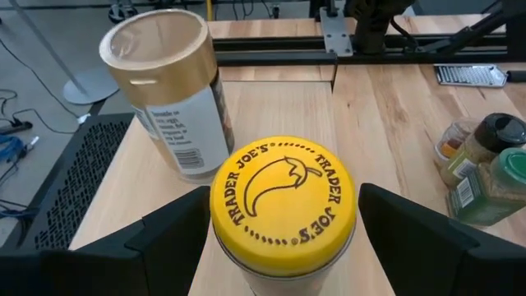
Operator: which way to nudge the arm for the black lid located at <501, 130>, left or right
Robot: Right
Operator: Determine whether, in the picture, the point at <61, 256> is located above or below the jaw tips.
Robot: Below
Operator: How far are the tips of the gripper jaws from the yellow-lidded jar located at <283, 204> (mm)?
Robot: 29 millimeters
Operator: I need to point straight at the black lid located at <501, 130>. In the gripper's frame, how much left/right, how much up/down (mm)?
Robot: 242 millimeters right and 20 millimeters down
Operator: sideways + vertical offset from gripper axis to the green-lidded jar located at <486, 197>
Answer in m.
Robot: 0.219 meters right and 0.084 meters down
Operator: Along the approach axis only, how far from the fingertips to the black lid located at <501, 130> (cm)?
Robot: 17.6 centimeters
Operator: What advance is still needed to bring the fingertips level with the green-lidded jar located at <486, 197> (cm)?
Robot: 14.4 centimeters
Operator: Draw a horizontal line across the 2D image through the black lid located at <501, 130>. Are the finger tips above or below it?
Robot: Below
